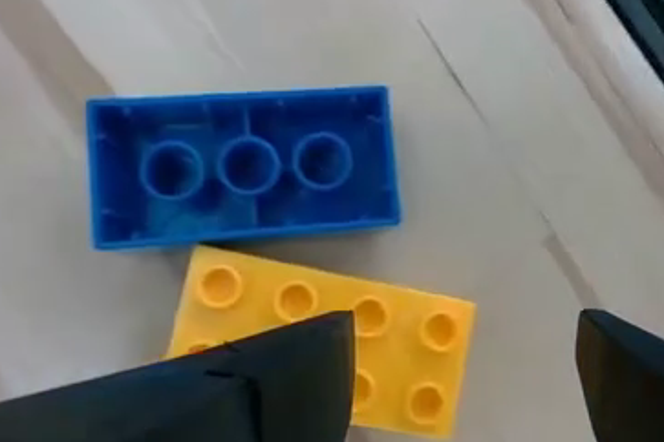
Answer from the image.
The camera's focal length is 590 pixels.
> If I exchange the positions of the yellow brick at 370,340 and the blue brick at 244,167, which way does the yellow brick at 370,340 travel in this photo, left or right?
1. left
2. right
1
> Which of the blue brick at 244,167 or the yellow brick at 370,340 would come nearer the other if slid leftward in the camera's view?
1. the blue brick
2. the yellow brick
2
